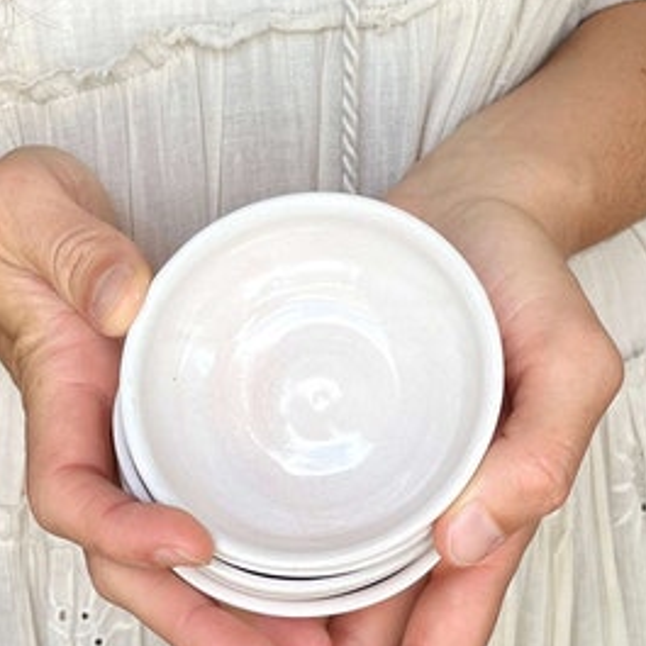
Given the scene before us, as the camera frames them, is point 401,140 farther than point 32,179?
Yes

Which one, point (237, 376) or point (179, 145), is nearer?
point (237, 376)

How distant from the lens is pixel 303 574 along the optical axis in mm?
500

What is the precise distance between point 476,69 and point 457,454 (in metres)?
0.23

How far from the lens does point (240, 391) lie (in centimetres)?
53

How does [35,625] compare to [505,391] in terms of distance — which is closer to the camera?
[505,391]

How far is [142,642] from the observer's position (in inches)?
25.9

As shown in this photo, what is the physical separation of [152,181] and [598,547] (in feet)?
0.88

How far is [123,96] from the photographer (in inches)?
24.9

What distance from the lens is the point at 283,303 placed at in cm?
53

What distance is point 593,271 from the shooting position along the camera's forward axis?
0.72m

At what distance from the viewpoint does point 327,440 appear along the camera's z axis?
53cm

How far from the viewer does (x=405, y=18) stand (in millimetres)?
640

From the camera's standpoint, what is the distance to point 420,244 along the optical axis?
0.52 m

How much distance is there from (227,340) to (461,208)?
116 mm

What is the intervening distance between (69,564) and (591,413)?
0.26 m

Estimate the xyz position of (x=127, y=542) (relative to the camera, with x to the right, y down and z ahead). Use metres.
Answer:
(-0.06, 0.07, 0.47)

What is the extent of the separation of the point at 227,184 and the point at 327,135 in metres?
0.05

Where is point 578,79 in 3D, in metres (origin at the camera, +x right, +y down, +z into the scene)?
(0.11, -0.11, 0.67)

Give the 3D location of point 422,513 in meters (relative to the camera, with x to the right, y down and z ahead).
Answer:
(0.03, 0.06, 0.50)

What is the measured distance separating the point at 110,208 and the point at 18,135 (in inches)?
3.3
